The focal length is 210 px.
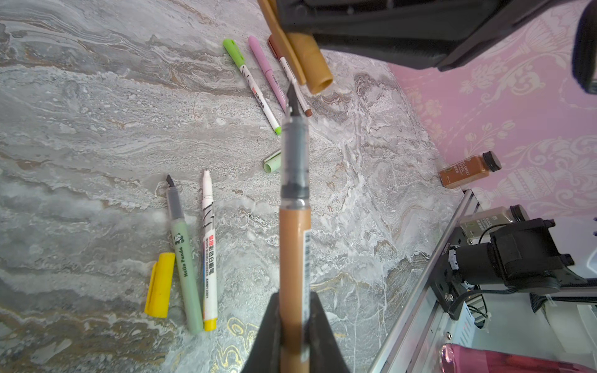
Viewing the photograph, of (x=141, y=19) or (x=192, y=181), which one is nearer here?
(x=192, y=181)

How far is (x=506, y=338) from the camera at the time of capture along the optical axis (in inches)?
16.22

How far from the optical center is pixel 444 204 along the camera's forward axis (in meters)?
0.484

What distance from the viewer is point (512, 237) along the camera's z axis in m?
0.320

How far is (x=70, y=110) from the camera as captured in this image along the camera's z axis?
17.1cm

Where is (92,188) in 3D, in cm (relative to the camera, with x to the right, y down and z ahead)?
(-15.7, 0.4, 16.1)

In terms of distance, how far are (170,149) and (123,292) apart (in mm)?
116

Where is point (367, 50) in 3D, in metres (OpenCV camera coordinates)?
(0.036, -0.063, 0.106)

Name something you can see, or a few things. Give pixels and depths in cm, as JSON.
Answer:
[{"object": "white pen", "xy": [208, 246], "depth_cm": 18.2}, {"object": "pale green cap", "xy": [272, 162], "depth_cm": 25.3}, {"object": "tan pen", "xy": [294, 252], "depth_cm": 7.0}, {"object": "pale green pen", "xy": [184, 258], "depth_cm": 16.8}, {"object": "brown spice bottle", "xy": [468, 169], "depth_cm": 47.4}, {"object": "yellow cap", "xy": [159, 283], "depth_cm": 15.5}]

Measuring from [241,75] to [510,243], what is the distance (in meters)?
0.462

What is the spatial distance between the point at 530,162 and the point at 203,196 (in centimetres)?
73.7

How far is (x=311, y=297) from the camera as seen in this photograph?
86 mm

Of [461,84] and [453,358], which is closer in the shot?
[453,358]

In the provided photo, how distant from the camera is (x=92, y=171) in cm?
16.5

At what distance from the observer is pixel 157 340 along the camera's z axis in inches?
5.93

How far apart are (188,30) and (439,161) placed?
0.613m

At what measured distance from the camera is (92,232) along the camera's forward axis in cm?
15.2

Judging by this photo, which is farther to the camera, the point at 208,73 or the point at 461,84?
the point at 461,84
